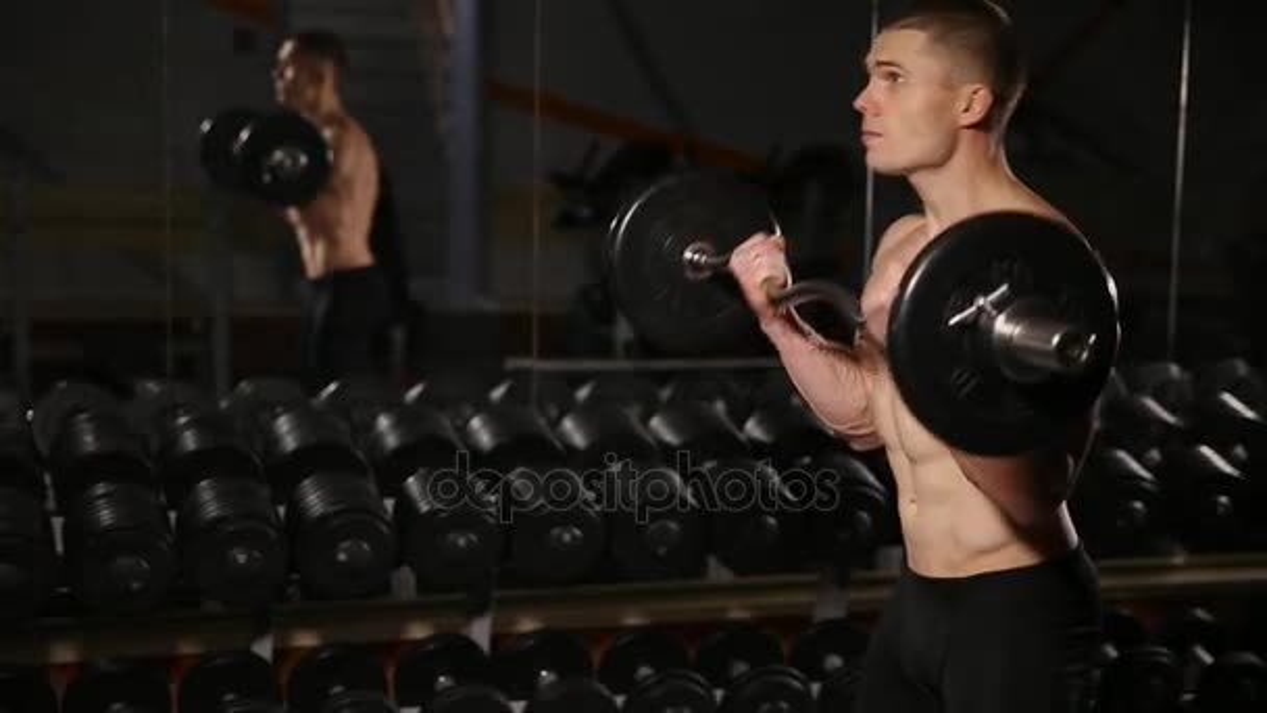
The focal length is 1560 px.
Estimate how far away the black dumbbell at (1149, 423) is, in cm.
374.8
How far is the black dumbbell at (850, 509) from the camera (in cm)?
331.1
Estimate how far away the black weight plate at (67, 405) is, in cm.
374.4
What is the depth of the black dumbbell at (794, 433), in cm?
358.0
